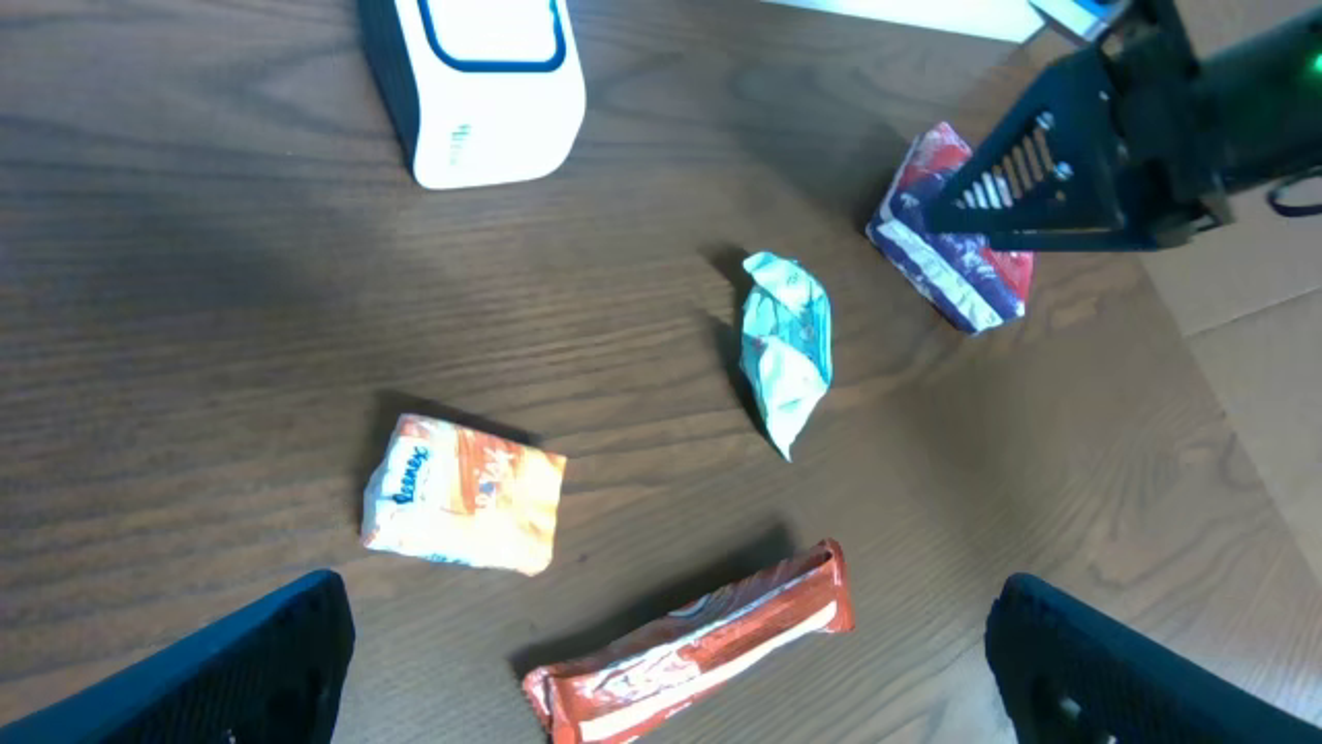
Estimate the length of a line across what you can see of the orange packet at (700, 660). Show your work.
Real size ≈ 3.8 cm
Edge pixels: (678, 610), (713, 689)
Size in pixels = √((713 − 678)² + (689 − 610)²) = 86 px
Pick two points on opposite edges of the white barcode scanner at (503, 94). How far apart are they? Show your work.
Real size ≈ 9.9 cm
Edge pixels: (383, 94), (583, 94)
Size in pixels = 583 − 383 = 200 px
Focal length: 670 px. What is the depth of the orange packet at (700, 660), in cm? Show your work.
Distance = focal length × real size ÷ size in pixels = 670 × 3.8 ÷ 86 = 29.6 cm
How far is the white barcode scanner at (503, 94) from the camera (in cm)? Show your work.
Distance = focal length × real size ÷ size in pixels = 670 × 9.9 ÷ 200 = 33.2 cm
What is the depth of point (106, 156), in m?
0.28
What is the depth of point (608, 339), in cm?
37.2
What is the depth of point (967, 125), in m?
0.69
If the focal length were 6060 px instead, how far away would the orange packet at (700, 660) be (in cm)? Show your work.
Distance = focal length × real size ÷ size in pixels = 6060 × 3.8 ÷ 86 = 267.8 cm
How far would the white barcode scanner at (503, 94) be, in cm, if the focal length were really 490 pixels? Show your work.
Distance = focal length × real size ÷ size in pixels = 490 × 9.9 ÷ 200 = 24.3 cm
